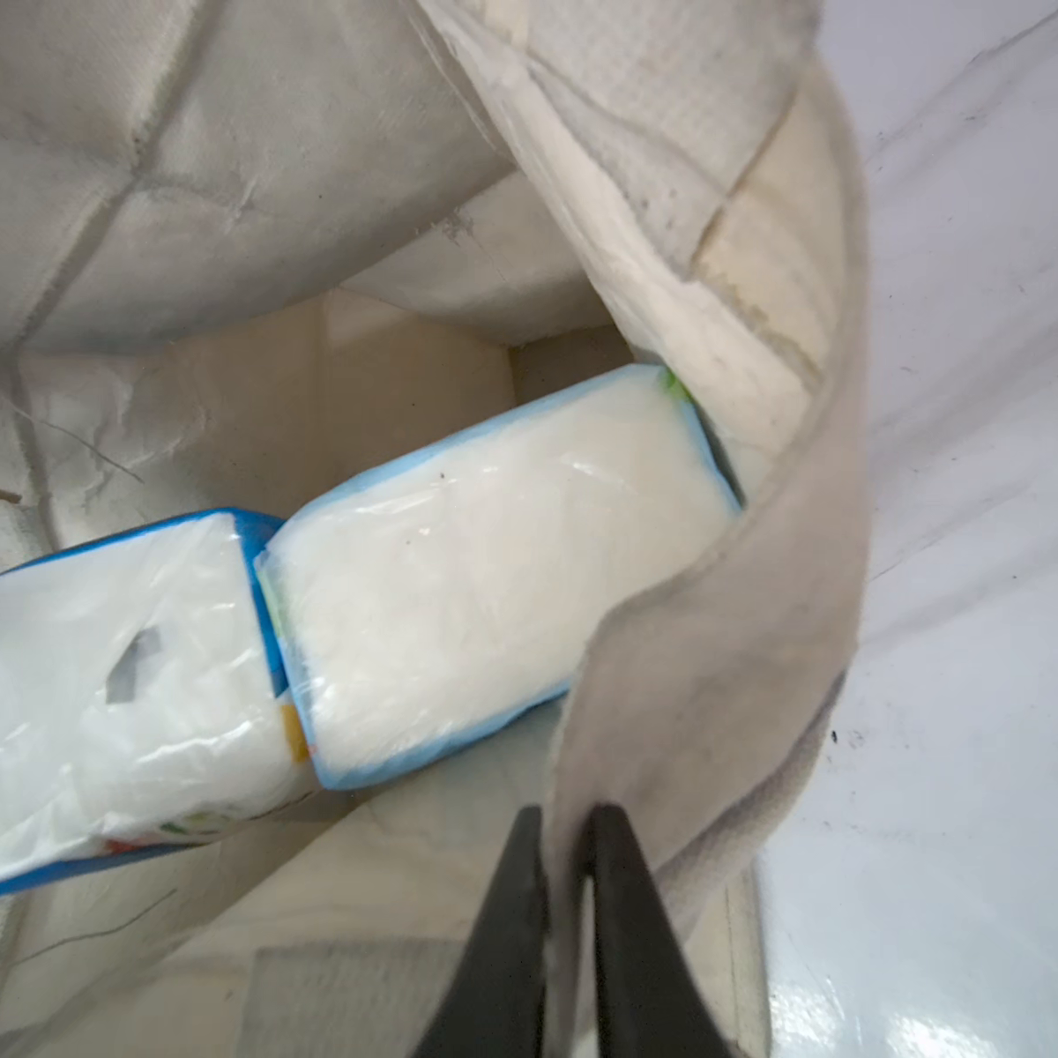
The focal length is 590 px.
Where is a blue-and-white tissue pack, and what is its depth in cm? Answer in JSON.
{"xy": [443, 578], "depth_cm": 12.3}
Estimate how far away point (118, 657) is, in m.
0.129
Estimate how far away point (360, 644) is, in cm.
12.2
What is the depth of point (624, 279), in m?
0.107
